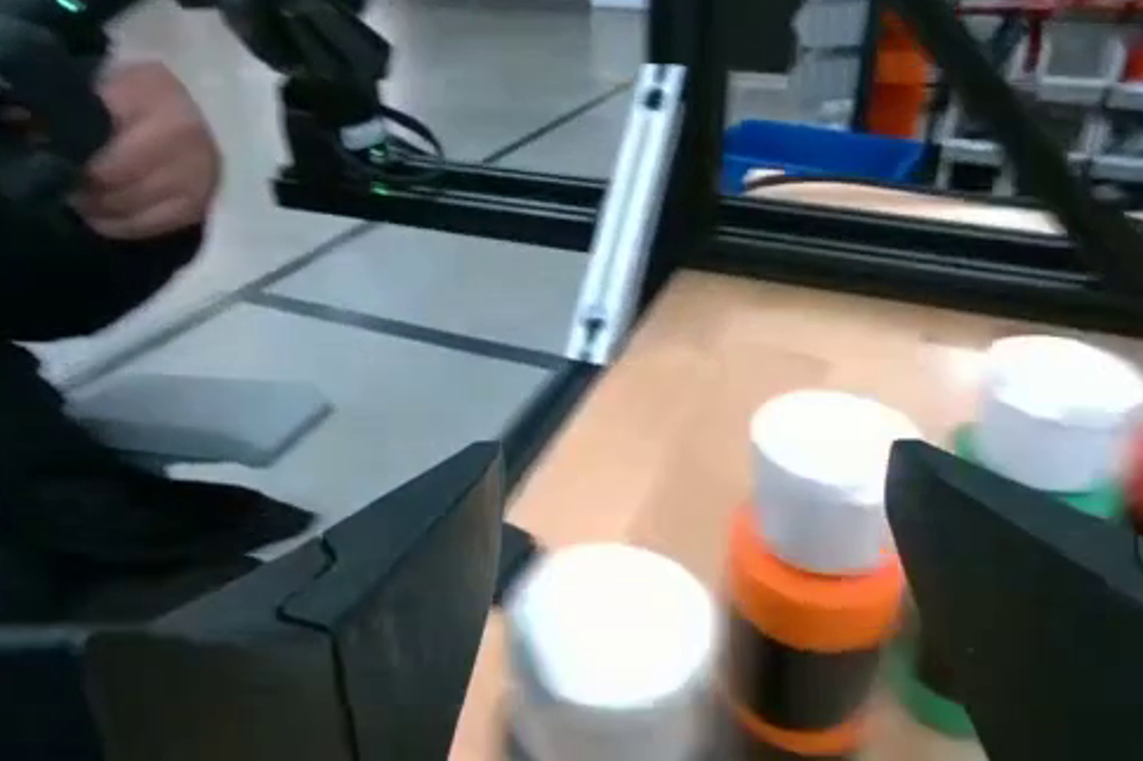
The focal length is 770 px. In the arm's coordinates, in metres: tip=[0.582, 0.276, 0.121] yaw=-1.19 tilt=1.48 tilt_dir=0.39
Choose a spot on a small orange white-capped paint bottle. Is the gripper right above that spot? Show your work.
Small orange white-capped paint bottle: pixel (818, 550)
Where the gripper would land: below the picture
Error right in the picture ≈ 0.023 m
Error up in the picture ≈ 0.014 m
Picture right, in the arm's axes = (cos(yaw), sin(yaw)) = (cos(-1.19), sin(-1.19)) = (0.372, -0.928)
Picture up, in the arm's axes = (-sin(yaw), cos(yaw)) = (0.928, 0.372)
Move = error right × picture right + error up × picture up = 0.023 × (0.372, -0.928) + 0.014 × (0.928, 0.372) = (0.022, -0.016) m
Goal = tip + move = (0.582, 0.276) + (0.022, -0.016) = (0.604, 0.260) m
Length of the move = √(0.022² + (-0.016)²) = 0.027 m
Lined up (within 0.02 m)? 0.027 ≥ 0.02, so no
